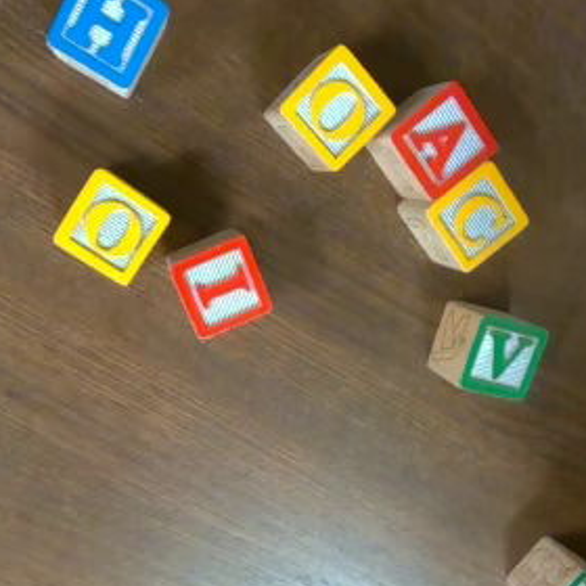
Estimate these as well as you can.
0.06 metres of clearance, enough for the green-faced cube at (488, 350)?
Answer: yes
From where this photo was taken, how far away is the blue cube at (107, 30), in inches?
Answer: approx. 8.5 inches
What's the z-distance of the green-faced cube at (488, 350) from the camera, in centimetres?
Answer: approx. 26.3 centimetres
